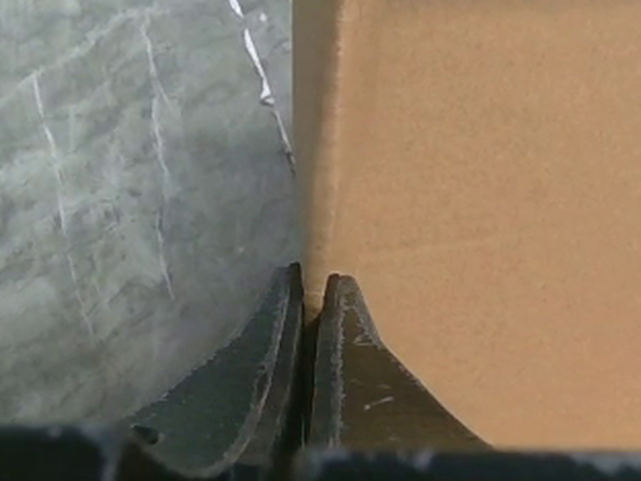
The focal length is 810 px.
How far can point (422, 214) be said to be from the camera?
0.166m

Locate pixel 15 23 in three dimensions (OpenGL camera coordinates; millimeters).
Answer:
(-73, 52, -193)

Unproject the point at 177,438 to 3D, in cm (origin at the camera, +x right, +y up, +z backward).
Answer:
(-1.3, -1.8, -7.6)

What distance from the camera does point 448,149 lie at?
161 mm

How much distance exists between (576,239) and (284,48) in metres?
0.109

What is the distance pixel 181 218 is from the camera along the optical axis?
212 millimetres

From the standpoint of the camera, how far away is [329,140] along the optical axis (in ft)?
0.418

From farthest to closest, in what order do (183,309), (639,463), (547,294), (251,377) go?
(183,309), (547,294), (251,377), (639,463)

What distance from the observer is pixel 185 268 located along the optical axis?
211 mm

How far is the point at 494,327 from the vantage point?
0.186 meters

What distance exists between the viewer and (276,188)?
0.233m

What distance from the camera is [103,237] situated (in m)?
0.198

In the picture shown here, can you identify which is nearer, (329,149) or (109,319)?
(329,149)

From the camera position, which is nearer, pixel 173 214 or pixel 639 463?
pixel 639 463

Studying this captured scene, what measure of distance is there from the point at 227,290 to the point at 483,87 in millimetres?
94

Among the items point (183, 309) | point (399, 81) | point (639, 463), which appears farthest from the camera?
point (183, 309)

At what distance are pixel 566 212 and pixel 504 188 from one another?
0.019m

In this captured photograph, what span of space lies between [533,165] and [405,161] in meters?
0.030

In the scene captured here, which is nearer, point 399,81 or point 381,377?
point 381,377

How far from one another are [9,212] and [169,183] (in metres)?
0.042

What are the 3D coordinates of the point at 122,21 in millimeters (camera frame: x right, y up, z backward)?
(-52, 58, -211)

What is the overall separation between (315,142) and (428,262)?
53mm

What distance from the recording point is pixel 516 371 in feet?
0.636
